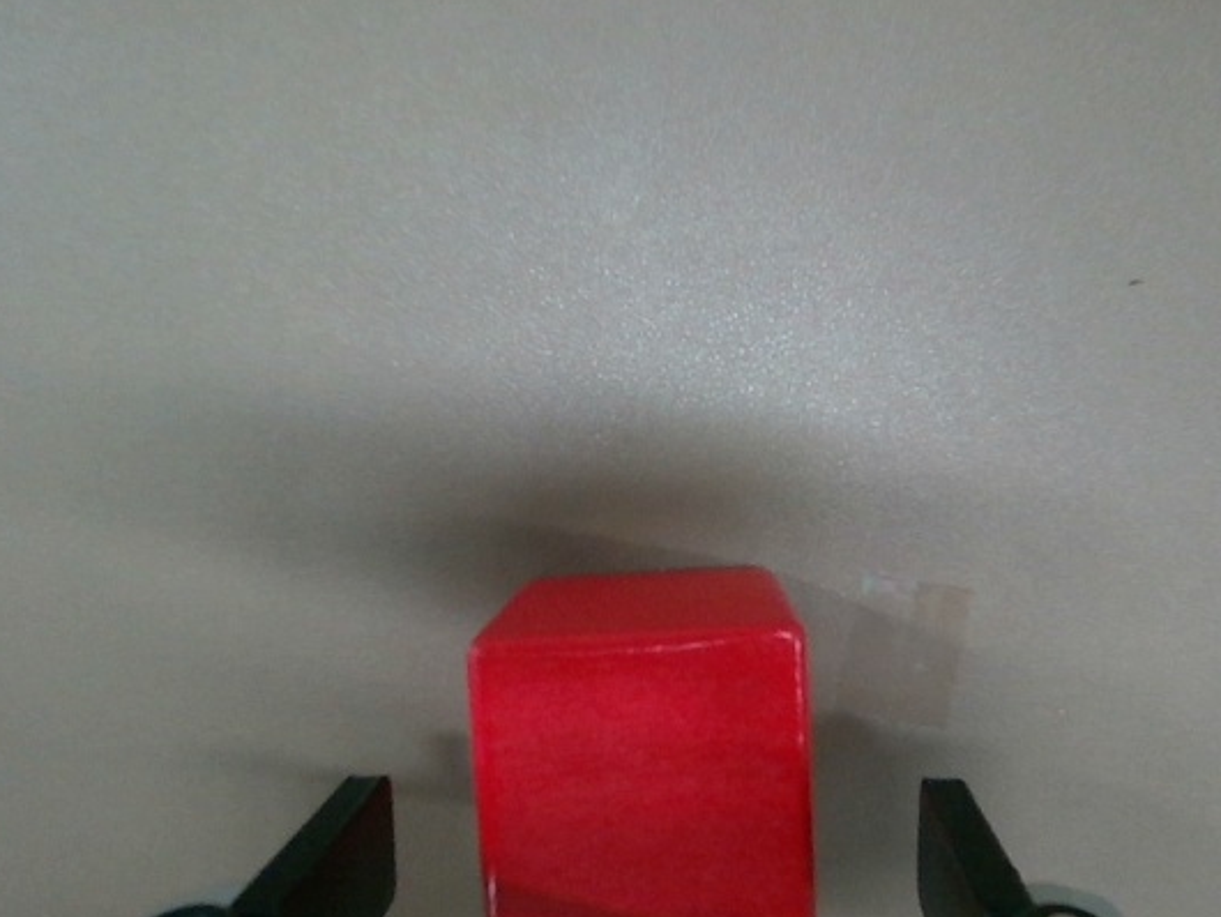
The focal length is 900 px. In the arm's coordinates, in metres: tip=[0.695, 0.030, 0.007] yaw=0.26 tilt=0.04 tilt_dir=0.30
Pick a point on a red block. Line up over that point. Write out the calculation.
Red block: at (639, 699)
Going straight down, the gripper lands at: (658, 799)
Error right in the image ~ -0.001 m
Error up in the image ~ 0.032 m
Image right, in the arm's axes = (cos(yaw), sin(yaw)) = (cos(0.26), sin(0.26)) = (0.966, 0.257)
Image up, in the arm's axes = (-sin(yaw), cos(yaw)) = (-0.257, 0.966)
Move = error right * image right + error up * image up = -0.001 * (0.966, 0.257) + 0.032 * (-0.257, 0.966) = (-0.009, 0.031) m
New position = tip + move = (0.695, 0.030) + (-0.009, 0.031) = (0.686, 0.061) m
Distance to move = sqrt((-0.009)**2 + 0.031**2) = 0.032 m
Lined up before the move (within 0.02 m)? 0.032 >= 0.02, so no
